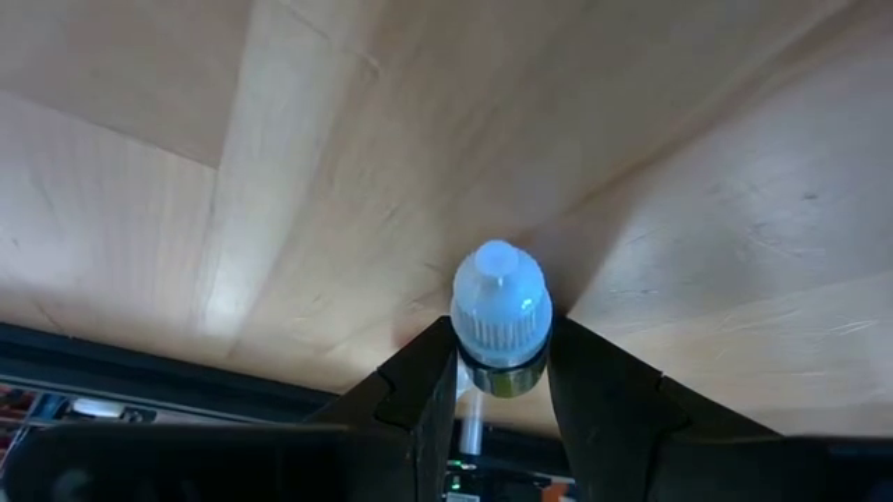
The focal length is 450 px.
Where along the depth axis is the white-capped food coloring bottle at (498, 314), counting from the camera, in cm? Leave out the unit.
8.1

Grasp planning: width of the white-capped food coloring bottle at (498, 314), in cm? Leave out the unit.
1.9

